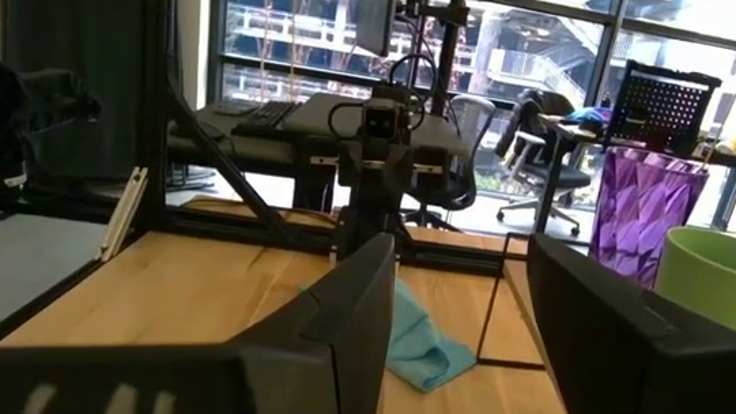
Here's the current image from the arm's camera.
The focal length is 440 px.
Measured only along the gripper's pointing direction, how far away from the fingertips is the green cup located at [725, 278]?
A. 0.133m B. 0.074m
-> A
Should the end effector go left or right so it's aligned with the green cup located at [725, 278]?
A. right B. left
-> A
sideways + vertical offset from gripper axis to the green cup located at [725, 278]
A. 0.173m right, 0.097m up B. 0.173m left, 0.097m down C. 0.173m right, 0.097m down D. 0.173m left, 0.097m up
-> C
